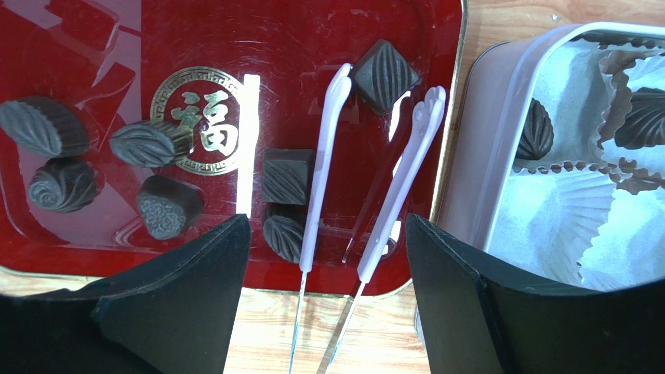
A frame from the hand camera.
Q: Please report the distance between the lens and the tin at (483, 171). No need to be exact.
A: 14 centimetres.
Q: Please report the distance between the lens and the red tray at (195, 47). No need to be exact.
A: 16 centimetres.
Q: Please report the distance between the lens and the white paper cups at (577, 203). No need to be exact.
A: 16 centimetres.
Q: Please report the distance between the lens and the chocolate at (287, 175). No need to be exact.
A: 16 centimetres.
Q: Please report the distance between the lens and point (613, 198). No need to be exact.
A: 15 centimetres.
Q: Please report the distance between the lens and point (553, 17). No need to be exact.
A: 16 centimetres.
